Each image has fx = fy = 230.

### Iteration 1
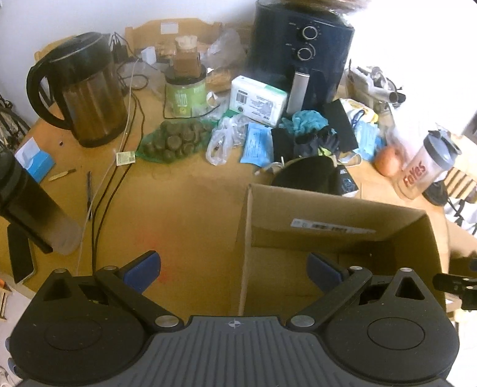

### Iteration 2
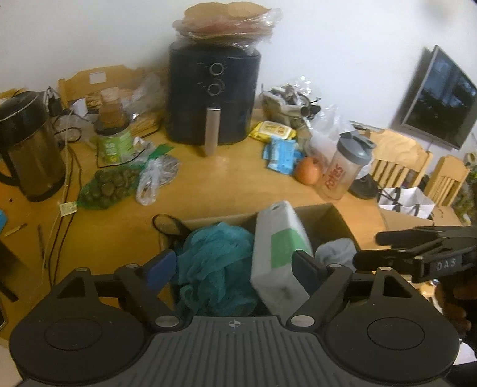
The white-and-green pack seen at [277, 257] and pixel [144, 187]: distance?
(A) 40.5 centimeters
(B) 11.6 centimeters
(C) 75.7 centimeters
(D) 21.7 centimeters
(A)
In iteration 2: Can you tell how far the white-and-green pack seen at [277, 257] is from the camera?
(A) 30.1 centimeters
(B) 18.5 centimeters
(B)
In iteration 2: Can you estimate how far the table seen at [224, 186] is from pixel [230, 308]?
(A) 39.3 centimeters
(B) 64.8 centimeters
(A)
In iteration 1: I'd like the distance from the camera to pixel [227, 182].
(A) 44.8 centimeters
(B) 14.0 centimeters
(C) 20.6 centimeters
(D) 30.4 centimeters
(A)
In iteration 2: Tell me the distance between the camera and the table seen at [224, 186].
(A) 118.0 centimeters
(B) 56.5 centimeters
(B)
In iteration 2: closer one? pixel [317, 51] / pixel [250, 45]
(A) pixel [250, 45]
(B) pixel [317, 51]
(A)
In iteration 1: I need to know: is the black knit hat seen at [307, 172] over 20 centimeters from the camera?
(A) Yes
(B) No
(A)
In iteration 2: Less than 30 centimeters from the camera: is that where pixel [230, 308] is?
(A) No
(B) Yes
(B)
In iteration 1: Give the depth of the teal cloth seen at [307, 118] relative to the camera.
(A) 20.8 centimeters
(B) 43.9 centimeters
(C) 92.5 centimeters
(B)
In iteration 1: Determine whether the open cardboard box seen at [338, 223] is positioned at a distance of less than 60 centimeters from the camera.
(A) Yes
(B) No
(A)
